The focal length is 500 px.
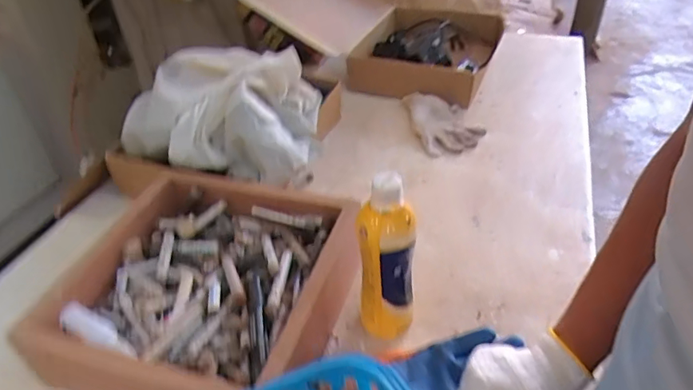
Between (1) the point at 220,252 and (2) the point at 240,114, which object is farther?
(2) the point at 240,114

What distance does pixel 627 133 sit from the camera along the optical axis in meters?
2.26

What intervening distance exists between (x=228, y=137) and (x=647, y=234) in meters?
0.52

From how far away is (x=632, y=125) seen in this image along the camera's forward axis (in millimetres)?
2281

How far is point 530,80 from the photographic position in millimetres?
1039

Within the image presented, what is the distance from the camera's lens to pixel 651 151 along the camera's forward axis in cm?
204.1

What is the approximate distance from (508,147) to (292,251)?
18.46 inches

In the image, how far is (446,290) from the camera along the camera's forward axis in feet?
2.13

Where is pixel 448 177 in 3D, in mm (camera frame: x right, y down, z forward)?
(167, -28, 817)

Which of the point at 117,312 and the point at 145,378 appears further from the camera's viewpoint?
the point at 117,312

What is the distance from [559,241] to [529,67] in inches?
20.11

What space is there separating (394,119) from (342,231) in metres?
0.40

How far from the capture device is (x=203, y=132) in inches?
30.00

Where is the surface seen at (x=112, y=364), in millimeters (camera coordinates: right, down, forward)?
(-230, 166, 489)

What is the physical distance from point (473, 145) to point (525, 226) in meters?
0.21

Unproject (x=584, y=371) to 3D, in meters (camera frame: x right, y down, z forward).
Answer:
(0.221, 0.164, 0.464)

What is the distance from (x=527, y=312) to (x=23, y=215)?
68.26 inches

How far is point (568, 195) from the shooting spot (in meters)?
0.77

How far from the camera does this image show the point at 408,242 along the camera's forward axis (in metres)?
0.50

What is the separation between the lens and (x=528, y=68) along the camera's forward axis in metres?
1.07

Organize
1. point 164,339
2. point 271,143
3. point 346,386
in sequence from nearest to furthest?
point 346,386 < point 164,339 < point 271,143

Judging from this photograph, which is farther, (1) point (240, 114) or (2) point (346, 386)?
(1) point (240, 114)

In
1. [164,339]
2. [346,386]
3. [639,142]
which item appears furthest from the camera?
[639,142]
